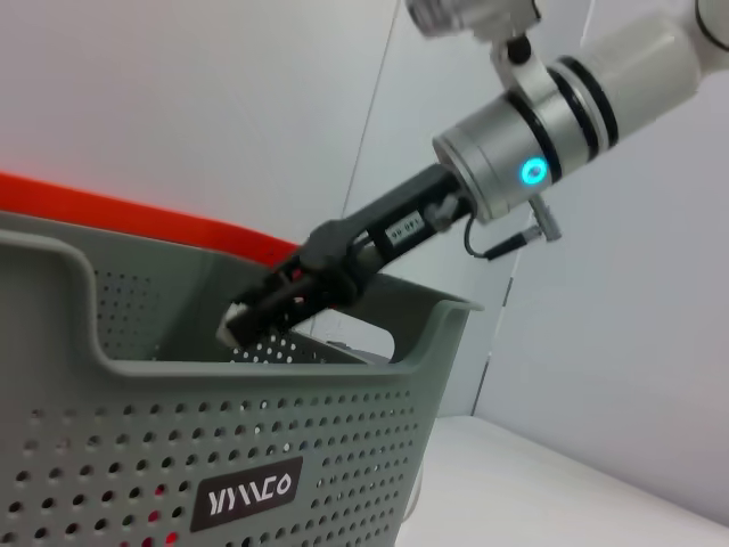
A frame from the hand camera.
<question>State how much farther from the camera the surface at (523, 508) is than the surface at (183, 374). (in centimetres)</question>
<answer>44.0 centimeters</answer>
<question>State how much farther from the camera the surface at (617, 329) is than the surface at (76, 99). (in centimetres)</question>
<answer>44.3 centimeters</answer>
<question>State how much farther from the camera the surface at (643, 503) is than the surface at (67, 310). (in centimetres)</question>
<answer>59.8 centimeters</answer>
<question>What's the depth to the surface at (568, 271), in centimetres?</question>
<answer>94.2 centimeters</answer>
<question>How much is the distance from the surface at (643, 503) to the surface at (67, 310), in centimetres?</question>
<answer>76.8 centimeters</answer>
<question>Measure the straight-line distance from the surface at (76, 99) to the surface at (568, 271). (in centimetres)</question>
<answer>68.3 centimeters</answer>
